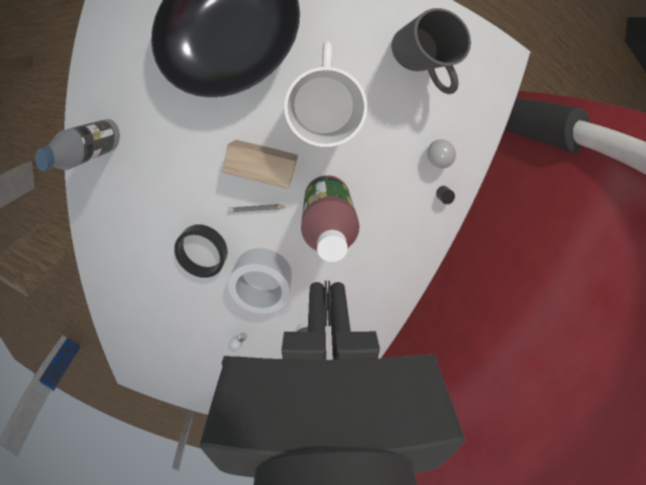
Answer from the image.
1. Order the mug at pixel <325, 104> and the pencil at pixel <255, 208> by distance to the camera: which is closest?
The mug
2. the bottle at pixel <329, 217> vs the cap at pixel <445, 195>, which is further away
The cap
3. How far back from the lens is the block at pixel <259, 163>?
13.6 inches
